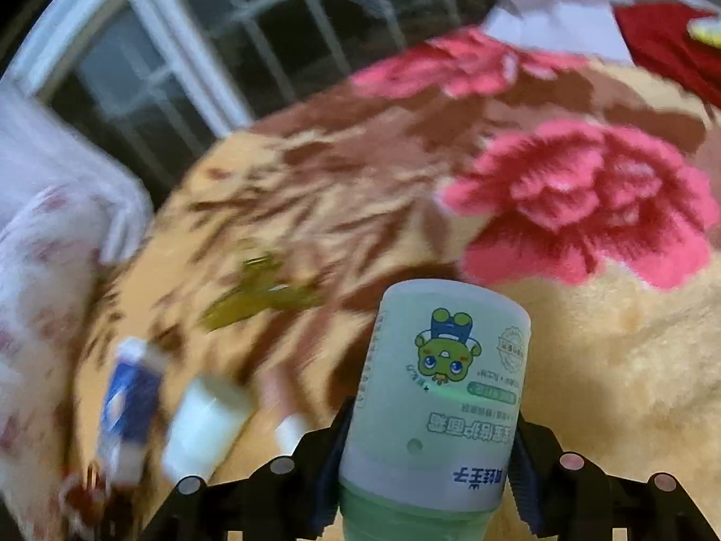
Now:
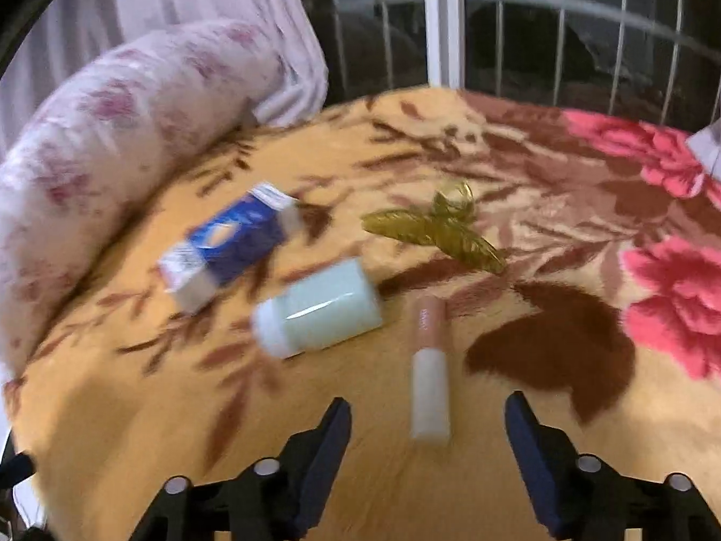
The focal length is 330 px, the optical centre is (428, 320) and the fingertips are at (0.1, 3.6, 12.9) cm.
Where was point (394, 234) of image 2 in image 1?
[228, 321]
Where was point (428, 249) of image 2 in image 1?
[259, 317]
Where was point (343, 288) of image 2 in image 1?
[200, 410]
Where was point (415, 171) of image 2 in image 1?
[232, 237]
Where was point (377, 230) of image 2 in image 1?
[215, 325]
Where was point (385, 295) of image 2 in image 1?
[246, 381]
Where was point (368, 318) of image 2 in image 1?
[234, 419]
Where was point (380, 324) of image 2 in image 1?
[250, 413]
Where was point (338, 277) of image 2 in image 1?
[192, 403]
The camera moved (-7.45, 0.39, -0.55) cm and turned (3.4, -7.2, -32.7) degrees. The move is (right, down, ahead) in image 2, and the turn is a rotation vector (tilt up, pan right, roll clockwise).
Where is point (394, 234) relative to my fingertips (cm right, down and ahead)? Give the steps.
Same point in image 1: (228, 321)
Lens distortion: too large to triangulate
Estimated depth ≈ 22.8 cm
Right of the camera ≈ -2.4 cm
Down from the camera ≈ -6.1 cm
From the fingertips = (right, down, depth) − fingertips = (-2.4, -6.1, 22.8) − (0.1, 3.6, 12.9) = (-2.5, -9.7, 9.9) cm
Between the fingers? no
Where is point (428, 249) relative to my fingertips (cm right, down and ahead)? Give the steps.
Same point in image 1: (259, 317)
Lens distortion: too large to triangulate
Estimated depth ≈ 22.6 cm
Right of the camera = (x − centre x) × depth / focal length = (428 − 428) × 22.6 / 330 = 0.0 cm
Down from the camera = (y − centre y) × depth / focal length = (249 − 320) × 22.6 / 330 = -4.9 cm
From the fingertips = (right, down, depth) − fingertips = (0.0, -4.9, 22.6) − (0.1, 3.6, 12.9) = (-0.1, -8.5, 9.7) cm
Between the fingers? no
